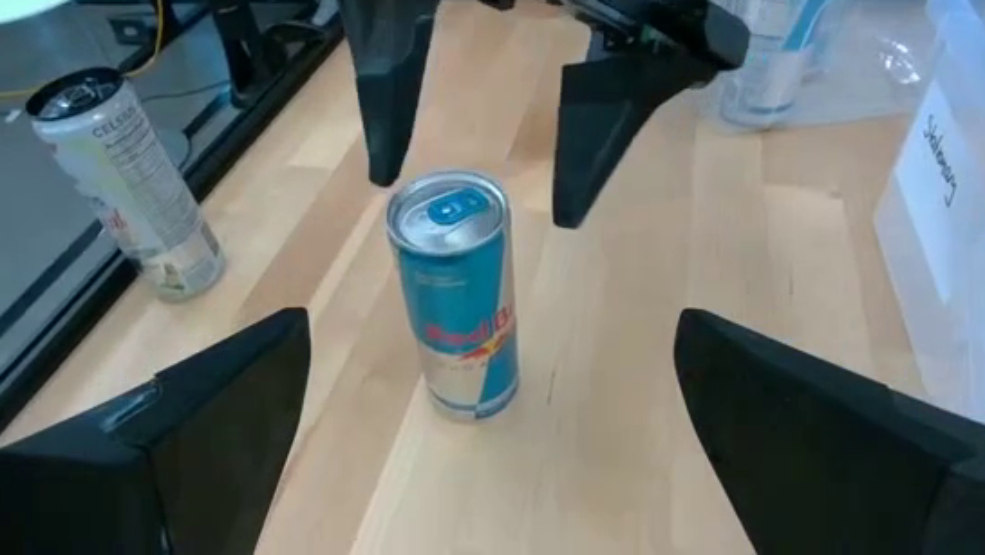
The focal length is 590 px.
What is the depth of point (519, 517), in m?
0.28
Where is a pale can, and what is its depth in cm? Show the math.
Pixel: (129, 183)
Opposite edges: (65, 76), (188, 297)
Size in pixels = sqrt((188 - 65)^2 + (297 - 76)^2) = 253 px
True size ≈ 16.0 cm
Depth = focal length * true size / size in pixels = 590 * 16.0 / 253 = 37.3 cm
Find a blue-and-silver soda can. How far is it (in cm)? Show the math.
Pixel: (456, 291)
Opposite edges: (404, 298), (514, 291)
Size in pixels = sqrt((514 - 404)^2 + (298 - 291)^2) = 110 px
True size ≈ 4.9 cm
Depth = focal length * true size / size in pixels = 590 * 4.9 / 110 = 26.3 cm
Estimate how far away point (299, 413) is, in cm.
10.2
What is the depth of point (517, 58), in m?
0.59
